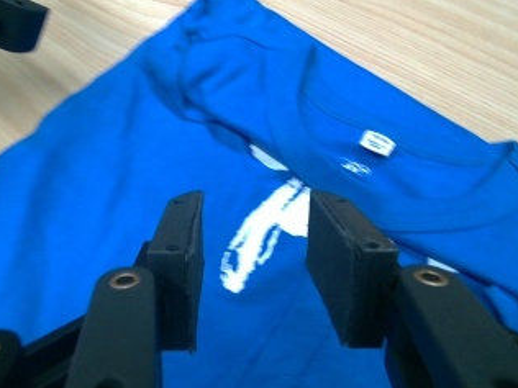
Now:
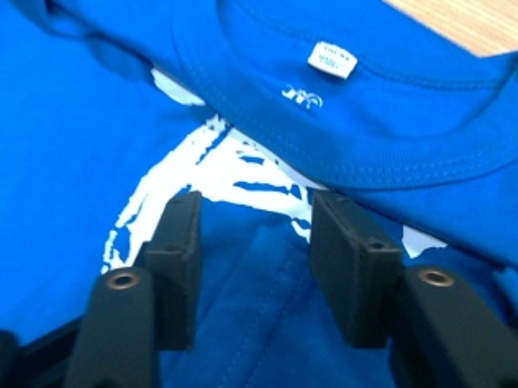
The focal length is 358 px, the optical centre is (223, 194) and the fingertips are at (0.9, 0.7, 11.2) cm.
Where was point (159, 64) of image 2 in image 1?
[256, 140]
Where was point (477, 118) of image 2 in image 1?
[480, 188]
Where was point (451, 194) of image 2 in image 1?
[460, 237]
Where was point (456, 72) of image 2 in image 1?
[466, 153]
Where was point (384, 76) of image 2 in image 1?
[414, 154]
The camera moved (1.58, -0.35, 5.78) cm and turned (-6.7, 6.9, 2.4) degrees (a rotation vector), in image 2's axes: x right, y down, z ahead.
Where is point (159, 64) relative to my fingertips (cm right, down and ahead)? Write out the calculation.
Same point in image 1: (256, 140)
Lens distortion: small
Corrected for the turn = (256, 140) rotated by (6.7, -6.9, -2.4) degrees = (210, 96)
Shift in x = 210 − 159 = 51 px
Pixels from centre = 210 − 223 = -13 px
Depth = (focal length × move right − pixels from centre × move ahead) ÷ shift = (358 × 1.58 − (-13) × 5.78) ÷ 51 = (565.64 − (-75.14)) ÷ 51 = 640.78 ÷ 51 = 12.6 cm
Right of the camera = (x − centre x) × depth ÷ focal length = (159 − 223) × 12.6 ÷ 358 = -2.3 cm
Down from the camera = (y − centre y) × depth ÷ focal length = (64 − 194) × 12.6 ÷ 358 = -4.6 cm
From the fingertips = (right, down, depth) − fingertips = (-2.3, -4.6, 12.6) − (0.9, 0.7, 11.2) = (-3.2, -5.3, 1.4) cm
If I closed now, would that point be between the fingertips? no
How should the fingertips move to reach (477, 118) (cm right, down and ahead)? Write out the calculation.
Same point in image 1: (480, 188)
Lens distortion: small
Corrected for the turn = (480, 188) rotated by (6.7, -6.9, -2.4) degrees = (420, 139)
Shift in x = 420 − 477 = -57 px
Pixels from centre = 420 − 223 = 197 px
Depth = (focal length × move right − pixels from centre × move ahead) ÷ shift = (358 × 1.58 − 197 × 5.78) ÷ (-57) = (565.64 − 1138.66) ÷ (-57) = -573.02 ÷ (-57) = 10.1 cm
Right of the camera = (x − centre x) × depth ÷ focal length = (477 − 223) × 10.1 ÷ 358 = 7.2 cm
Down from the camera = (y − centre y) × depth ÷ focal length = (118 − 194) × 10.1 ÷ 358 = -2.1 cm
From the fingertips = (right, down, depth) − fingertips = (7.2, -2.1, 10.1) − (0.9, 0.7, 11.2) = (6.3, -2.8, -1.1) cm
If I closed now, would that point be between the fingertips? no
